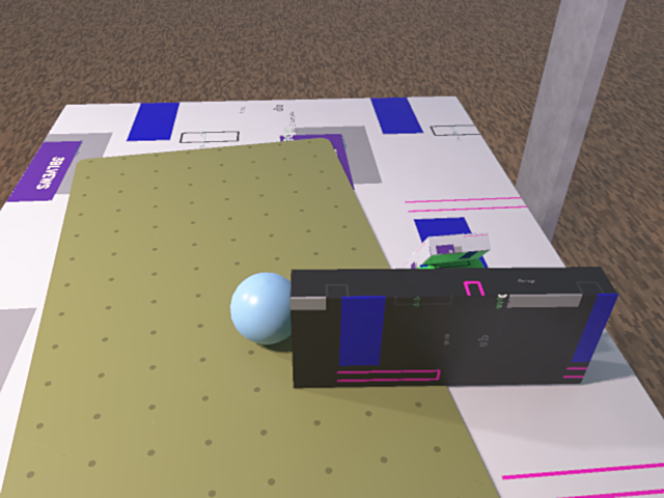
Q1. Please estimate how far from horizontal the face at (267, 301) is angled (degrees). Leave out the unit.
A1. 36

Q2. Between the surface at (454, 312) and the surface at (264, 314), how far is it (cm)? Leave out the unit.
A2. 14.1

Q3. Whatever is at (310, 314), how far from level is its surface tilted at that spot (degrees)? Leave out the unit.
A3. 90

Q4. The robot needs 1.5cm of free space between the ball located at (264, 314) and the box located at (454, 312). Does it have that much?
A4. Nope

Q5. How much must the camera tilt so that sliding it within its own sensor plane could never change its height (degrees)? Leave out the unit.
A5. 52

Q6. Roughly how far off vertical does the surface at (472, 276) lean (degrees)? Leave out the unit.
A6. 90

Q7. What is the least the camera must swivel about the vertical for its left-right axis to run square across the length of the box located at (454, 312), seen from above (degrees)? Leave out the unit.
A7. 87

